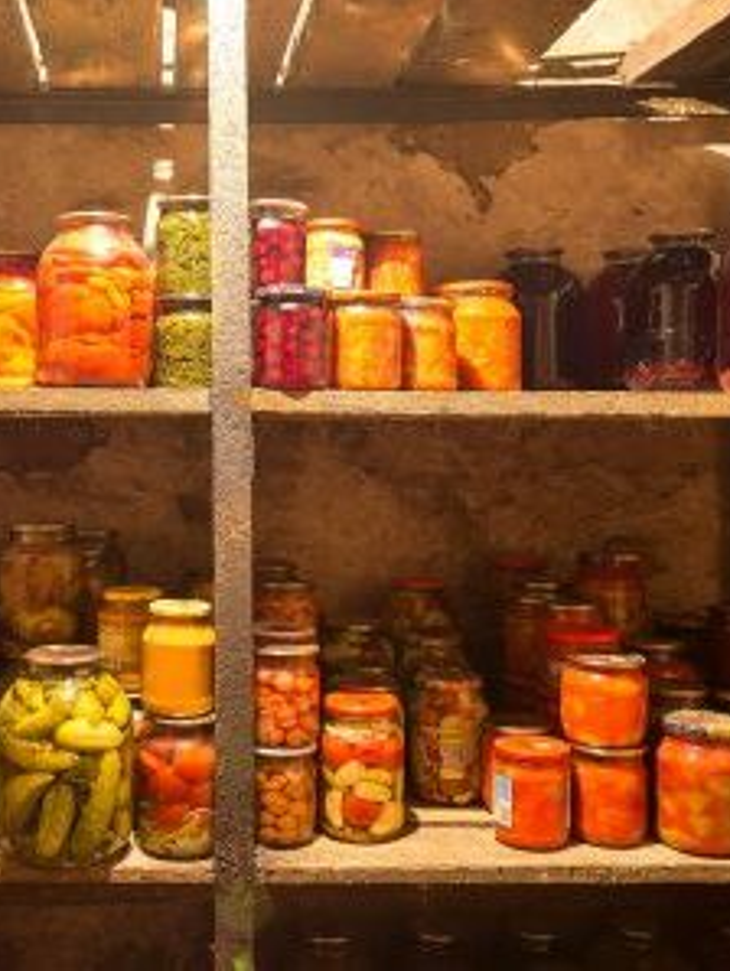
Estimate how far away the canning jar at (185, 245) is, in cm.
156.9
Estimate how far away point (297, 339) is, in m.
1.482
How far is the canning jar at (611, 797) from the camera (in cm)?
153.7
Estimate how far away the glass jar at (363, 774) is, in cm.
154.6
